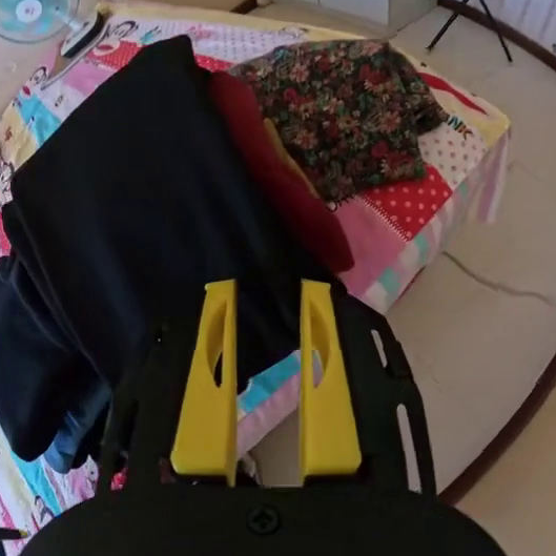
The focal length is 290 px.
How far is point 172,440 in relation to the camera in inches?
2.41

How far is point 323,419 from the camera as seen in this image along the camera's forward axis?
6.7cm

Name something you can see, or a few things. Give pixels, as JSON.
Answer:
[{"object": "black pants", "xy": [126, 199]}, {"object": "floral garment", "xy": [346, 116]}, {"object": "bed", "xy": [451, 177]}, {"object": "fan", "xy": [32, 1]}, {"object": "dark red garment", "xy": [285, 177]}]

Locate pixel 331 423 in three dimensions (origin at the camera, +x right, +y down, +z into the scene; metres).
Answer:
(0.014, 0.036, 0.067)

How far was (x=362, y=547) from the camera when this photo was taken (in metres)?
0.037

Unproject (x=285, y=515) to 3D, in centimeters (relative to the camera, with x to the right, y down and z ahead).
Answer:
(0.2, 4.3, 4.2)

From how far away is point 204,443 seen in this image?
0.061m

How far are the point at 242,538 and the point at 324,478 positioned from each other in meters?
0.025

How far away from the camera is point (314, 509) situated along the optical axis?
0.043 m

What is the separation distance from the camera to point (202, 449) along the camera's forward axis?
0.060m

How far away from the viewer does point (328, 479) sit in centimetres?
5.7

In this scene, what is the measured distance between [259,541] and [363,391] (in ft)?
0.153

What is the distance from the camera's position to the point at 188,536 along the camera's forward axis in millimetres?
38

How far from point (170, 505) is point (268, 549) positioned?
0.020 metres
